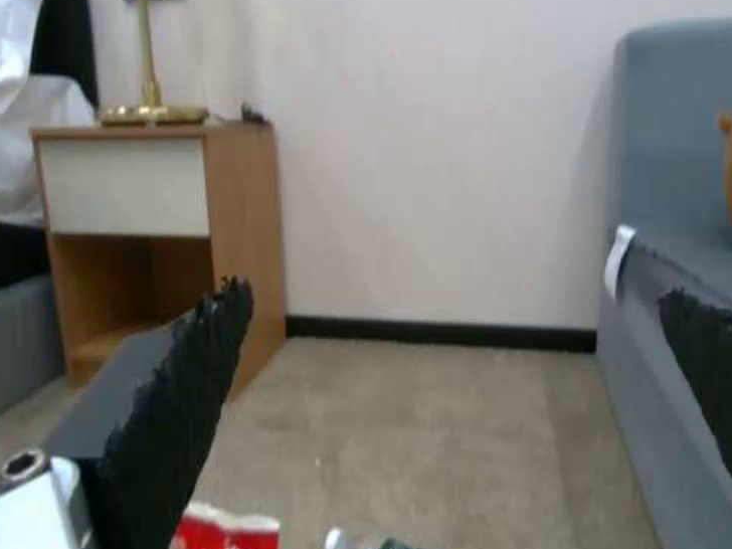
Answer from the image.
I want to know how far the surface at x=84, y=468 is from the camera.
A: 3.3 cm
B: 7.2 cm
C: 4.9 cm
D: 2.2 cm
B
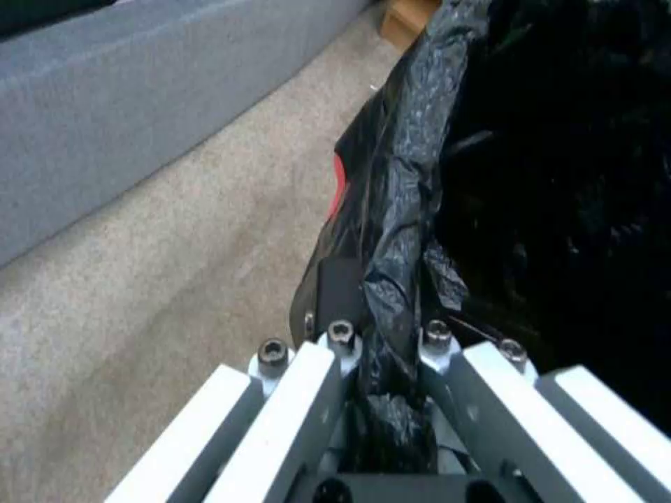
I want to know how far the surface at x=333, y=274 is from the camera.
A: 11.2 cm
B: 7.7 cm
A
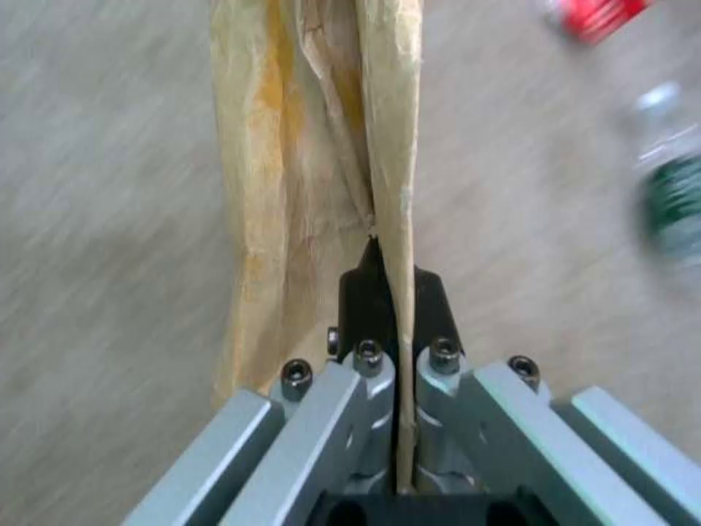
I want to know how far the surface at x=453, y=109 is from the camera.
A: 31.8 cm
B: 14.8 cm
A
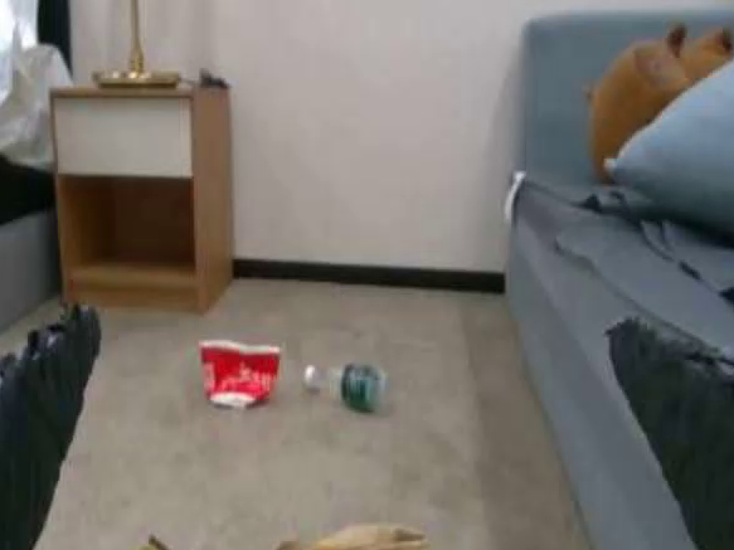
I want to know how far the surface at x=398, y=238 is from the camera.
A: 594.6 cm
B: 184.0 cm
C: 272.0 cm
D: 402.2 cm
B
